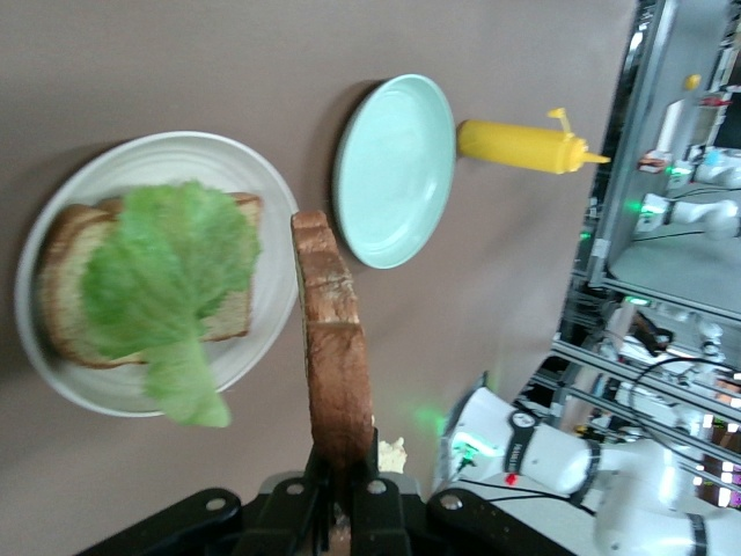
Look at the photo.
grip width for the bread slice near <340, 405> (cm): 1.7
depth reading for the blue plate (cm): 48.9
distance from camera to the bread slice near <340, 405> (cm): 12.9
